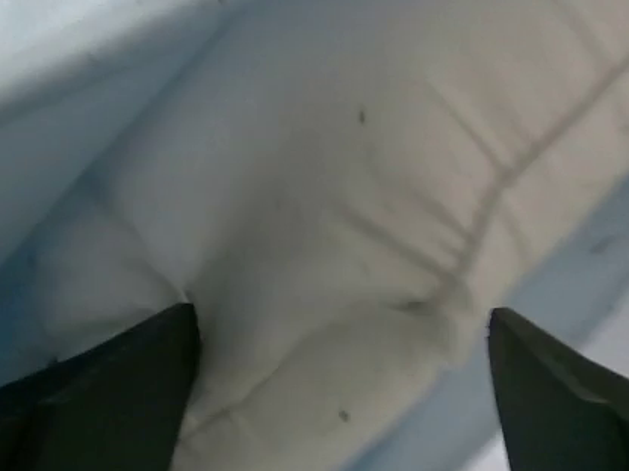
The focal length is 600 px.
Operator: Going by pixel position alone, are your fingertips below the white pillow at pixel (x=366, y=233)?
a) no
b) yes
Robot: b)
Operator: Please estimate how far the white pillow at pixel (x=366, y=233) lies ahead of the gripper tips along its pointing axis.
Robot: 1.0 centimeters
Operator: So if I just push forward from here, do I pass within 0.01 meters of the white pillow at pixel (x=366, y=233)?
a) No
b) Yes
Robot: a)
